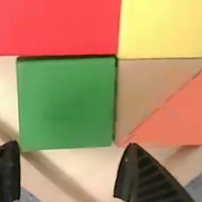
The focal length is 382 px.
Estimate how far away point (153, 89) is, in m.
0.14
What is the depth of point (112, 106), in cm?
14.3
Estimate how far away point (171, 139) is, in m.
0.15
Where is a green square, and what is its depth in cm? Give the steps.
Position in the image: (67, 103)
Edges: (19, 105), (116, 101)
Size in the image = √((116 - 19)² + (105 - 101)²) = 97 px
True size ≈ 3.6 cm
Distance from the camera = focal length × true size / size in the image = 382 × 3.6 / 97 = 14.2 cm
